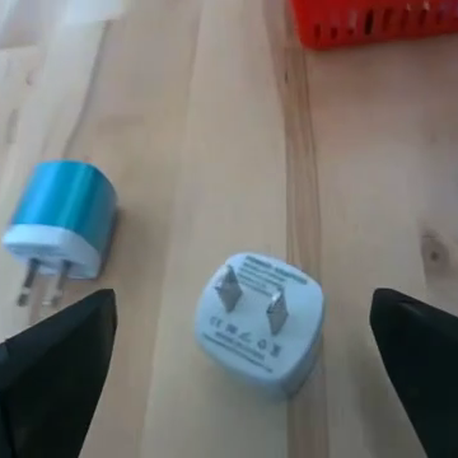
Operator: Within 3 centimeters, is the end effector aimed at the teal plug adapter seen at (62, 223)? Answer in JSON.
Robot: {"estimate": false}
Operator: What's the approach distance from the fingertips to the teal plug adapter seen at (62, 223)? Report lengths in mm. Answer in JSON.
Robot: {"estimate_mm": 33}
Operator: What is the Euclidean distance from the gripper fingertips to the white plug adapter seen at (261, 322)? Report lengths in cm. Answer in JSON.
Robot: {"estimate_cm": 0.9}
